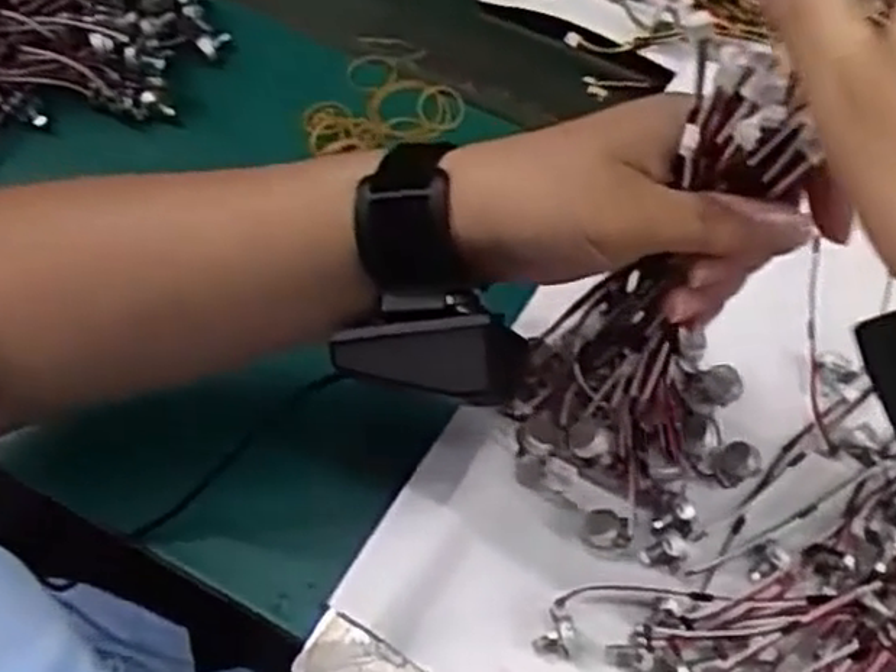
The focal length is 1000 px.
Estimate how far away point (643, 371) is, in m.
0.35
